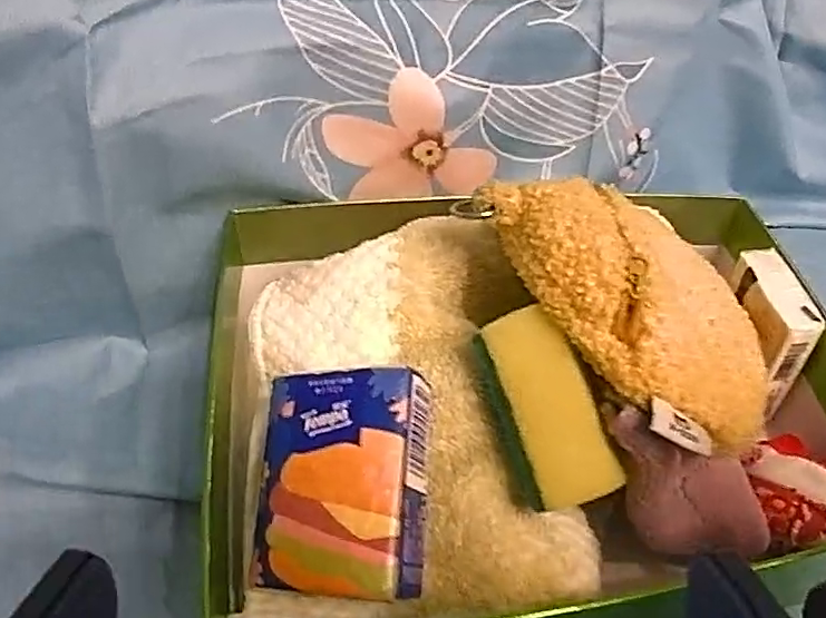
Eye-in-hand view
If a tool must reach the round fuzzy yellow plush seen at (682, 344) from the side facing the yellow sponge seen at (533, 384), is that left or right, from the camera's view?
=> left
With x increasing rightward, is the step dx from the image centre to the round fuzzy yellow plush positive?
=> yes
